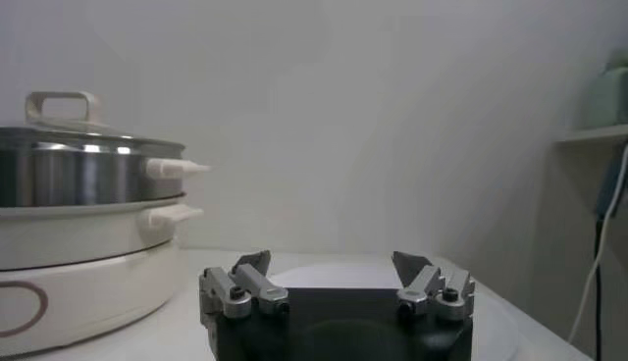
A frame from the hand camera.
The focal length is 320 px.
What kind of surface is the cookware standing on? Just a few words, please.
A white tabletop or counter
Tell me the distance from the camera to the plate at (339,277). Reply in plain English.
That's 21.0 inches.
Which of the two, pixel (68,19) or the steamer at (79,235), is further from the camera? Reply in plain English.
Pixel (68,19), by depth.
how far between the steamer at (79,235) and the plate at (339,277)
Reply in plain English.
~14.3 inches
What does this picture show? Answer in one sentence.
A black and silver gripper reaches over a white surface beside a tiered white and metal cooker with a lid, in front of a plain pale wall.
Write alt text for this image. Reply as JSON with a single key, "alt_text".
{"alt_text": "A gripper over a white surface, with a stacked, lidded cooking pot on the left and a shelf with hanging cables on the right."}
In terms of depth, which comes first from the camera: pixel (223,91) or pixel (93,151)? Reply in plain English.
Pixel (93,151) is in front.
